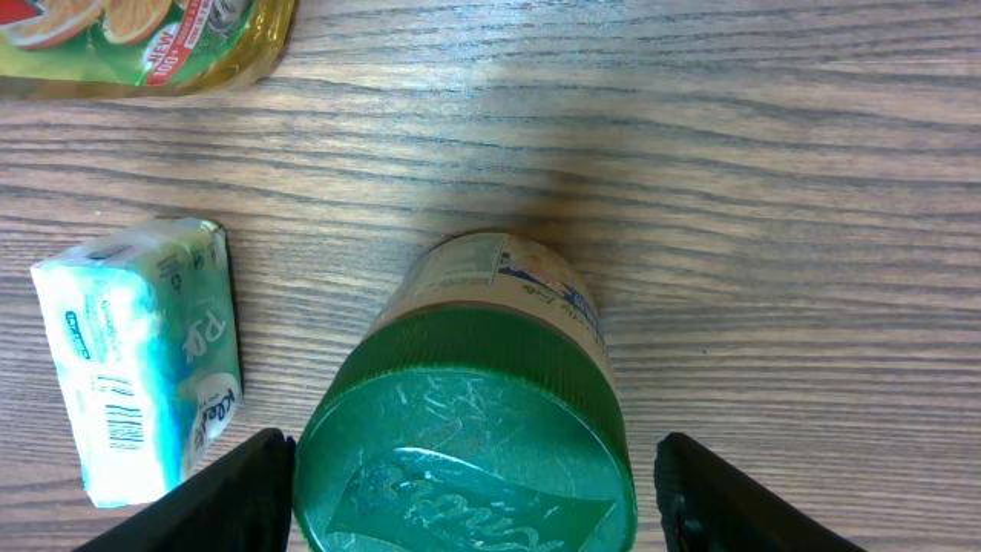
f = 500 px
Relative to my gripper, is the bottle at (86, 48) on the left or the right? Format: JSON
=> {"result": "left"}
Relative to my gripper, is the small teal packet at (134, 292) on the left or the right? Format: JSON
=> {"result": "left"}
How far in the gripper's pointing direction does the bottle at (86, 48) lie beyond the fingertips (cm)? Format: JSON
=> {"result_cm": 2.6}
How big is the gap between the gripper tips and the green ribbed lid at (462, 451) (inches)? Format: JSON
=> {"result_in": 0.6}
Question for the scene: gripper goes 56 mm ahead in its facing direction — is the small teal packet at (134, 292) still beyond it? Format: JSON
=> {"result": false}
